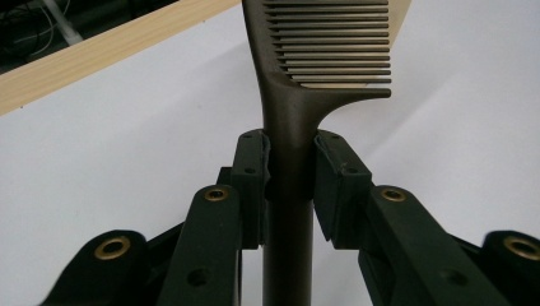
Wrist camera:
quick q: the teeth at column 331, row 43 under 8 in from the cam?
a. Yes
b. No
a.
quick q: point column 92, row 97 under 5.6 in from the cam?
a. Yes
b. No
b.
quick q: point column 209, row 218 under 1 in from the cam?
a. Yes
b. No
b.
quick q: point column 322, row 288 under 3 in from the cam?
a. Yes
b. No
b.
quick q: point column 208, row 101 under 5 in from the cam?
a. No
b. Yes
a.
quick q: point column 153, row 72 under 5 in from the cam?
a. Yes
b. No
b.
